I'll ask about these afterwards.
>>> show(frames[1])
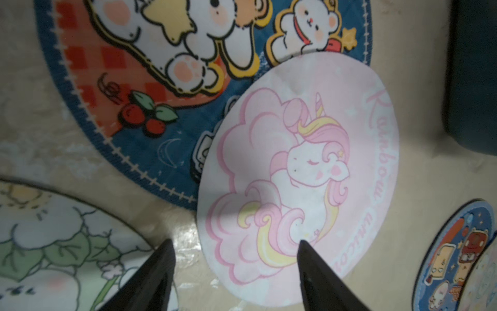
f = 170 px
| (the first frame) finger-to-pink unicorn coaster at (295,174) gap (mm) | 56 |
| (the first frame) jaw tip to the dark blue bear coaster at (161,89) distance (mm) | 89 |
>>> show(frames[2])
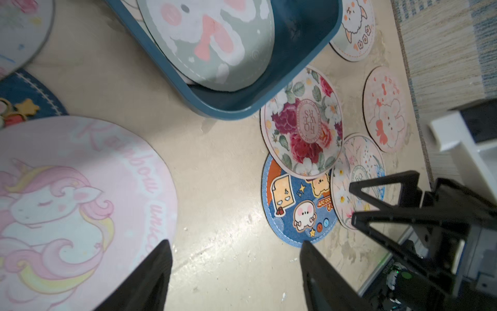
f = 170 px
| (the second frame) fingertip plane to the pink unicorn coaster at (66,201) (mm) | 60 |
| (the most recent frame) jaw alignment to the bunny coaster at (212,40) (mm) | 36 left / 105 up |
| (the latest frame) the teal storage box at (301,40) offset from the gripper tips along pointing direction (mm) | 232 |
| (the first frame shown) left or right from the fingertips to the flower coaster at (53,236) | left |
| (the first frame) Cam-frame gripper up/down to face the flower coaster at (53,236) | up |
